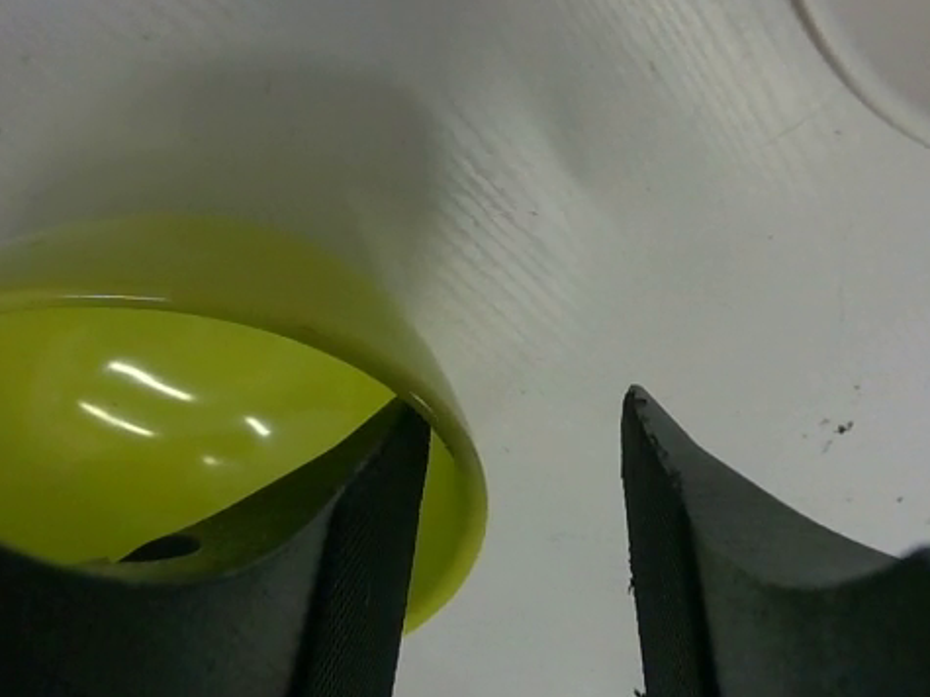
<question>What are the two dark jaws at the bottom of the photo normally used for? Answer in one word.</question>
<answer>Gripping</answer>
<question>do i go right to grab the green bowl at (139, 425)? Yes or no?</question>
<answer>no</answer>
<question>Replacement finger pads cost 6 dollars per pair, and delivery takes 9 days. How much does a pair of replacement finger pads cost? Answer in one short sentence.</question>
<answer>A pair of replacement finger pads costs 6 dollars.</answer>
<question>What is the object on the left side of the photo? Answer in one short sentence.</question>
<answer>It is a shiny yellow-green bowl.</answer>
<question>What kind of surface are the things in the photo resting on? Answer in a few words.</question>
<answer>A white, slightly marked surface</answer>
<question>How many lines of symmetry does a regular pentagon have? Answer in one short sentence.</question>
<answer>A regular pentagon has five lines of symmetry.</answer>
